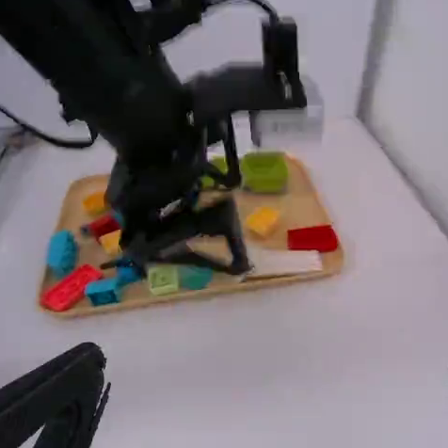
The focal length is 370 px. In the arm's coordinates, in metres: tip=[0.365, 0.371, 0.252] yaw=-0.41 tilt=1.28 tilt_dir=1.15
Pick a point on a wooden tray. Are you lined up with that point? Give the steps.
Wooden tray: at (184, 296)
Spot straight below the gripper: below the image
Error right in the image: about -0.102 m
Error up in the image: about 0.222 m
Image right, in the arm's axes = (cos(yaw), sin(yaw)) = (cos(-0.41), sin(-0.41)) = (0.917, -0.399)
Image up, in the arm's axes = (-sin(yaw), cos(yaw)) = (0.399, 0.917)
Move = error right * image right + error up * image up = -0.102 * (0.917, -0.399) + 0.222 * (0.399, 0.917) = (-0.005, 0.244) m
New position = tip + move = (0.365, 0.371) + (-0.005, 0.244) = (0.360, 0.615) m
Distance to move = sqrt((-0.005)^2 + 0.244^2) = 0.244 m
Lined up (within 0.02 m)? 0.244 >= 0.02, so no
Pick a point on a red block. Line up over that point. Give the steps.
Red block: at (312, 239)
Spot straight below the gripper: below the image
Error right in the image: about 0.056 m
Error up in the image: about 0.309 m
Image right, in the arm's axes = (cos(yaw), sin(yaw)) = (cos(-0.41), sin(-0.41)) = (0.917, -0.399)
Image up, in the arm's axes = (-sin(yaw), cos(yaw)) = (0.399, 0.917)
Move = error right * image right + error up * image up = 0.056 * (0.917, -0.399) + 0.309 * (0.399, 0.917) = (0.175, 0.261) m
New position = tip + move = (0.365, 0.371) + (0.175, 0.261) = (0.540, 0.632) m
Distance to move = sqrt(0.175^2 + 0.261^2) = 0.314 m
Lined up before moving (within 0.02 m)? 0.314 >= 0.02, so no
